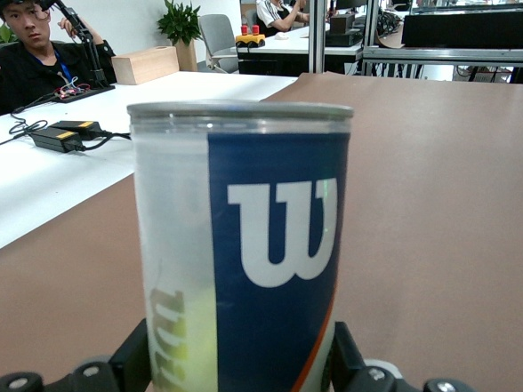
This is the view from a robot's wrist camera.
Prompt: to reach the can at (x=272, y=266) the gripper should move how much each direction in its frame
[cm] Round it.
Response: Approximately 1 centimetre right, 6 centimetres up and 7 centimetres back.

